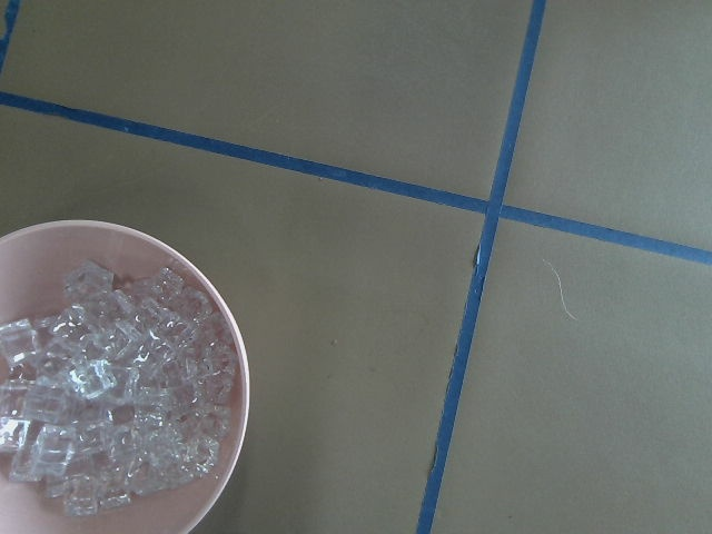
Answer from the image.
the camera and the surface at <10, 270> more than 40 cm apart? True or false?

false

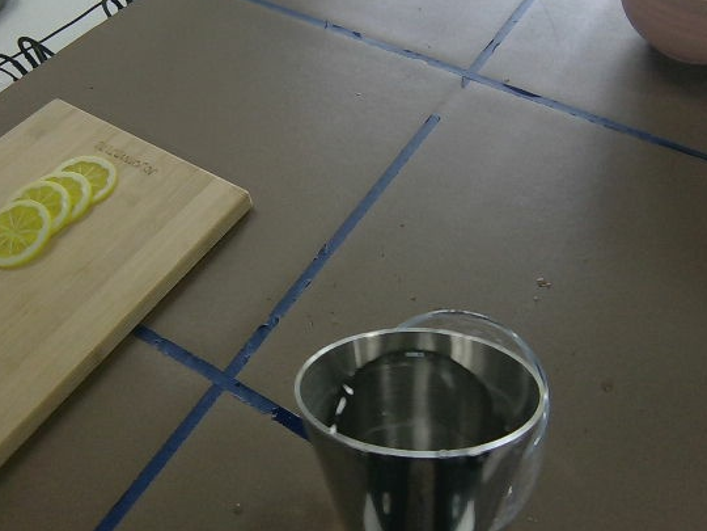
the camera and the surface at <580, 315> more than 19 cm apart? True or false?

true

